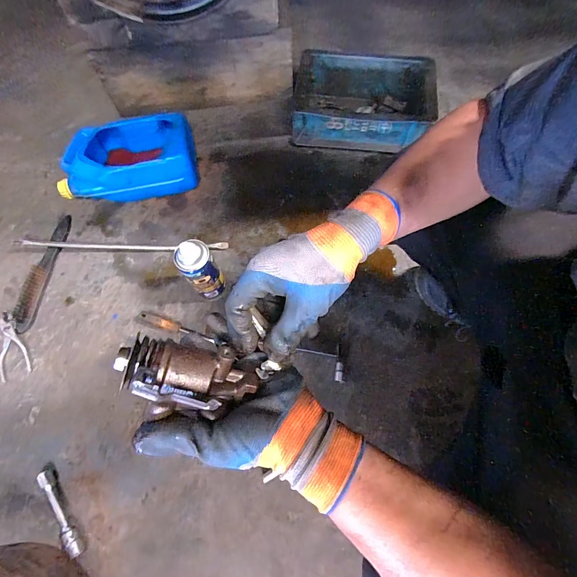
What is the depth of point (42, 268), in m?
0.719
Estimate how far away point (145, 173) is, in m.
0.727
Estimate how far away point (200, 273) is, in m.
0.613
